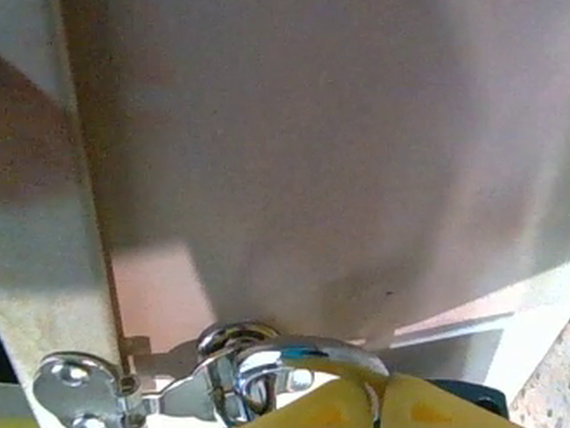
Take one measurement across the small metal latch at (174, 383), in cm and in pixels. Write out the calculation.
Real size ≈ 4.8 cm
Opposite edges: (38, 400), (378, 360)
Size in pixels = √((378 − 38)² + (400 − 360)²) = 342 px
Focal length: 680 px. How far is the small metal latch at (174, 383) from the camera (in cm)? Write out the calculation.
Distance from the camera = focal length × real size / size in pixels = 680 × 4.8 / 342 = 9.5 cm
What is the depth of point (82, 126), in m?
0.064
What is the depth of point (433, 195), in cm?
8.2
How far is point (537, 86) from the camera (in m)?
0.071
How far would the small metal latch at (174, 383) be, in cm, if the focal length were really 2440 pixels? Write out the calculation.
Distance from the camera = focal length × real size / size in pixels = 2440 × 4.8 / 342 = 34.2 cm
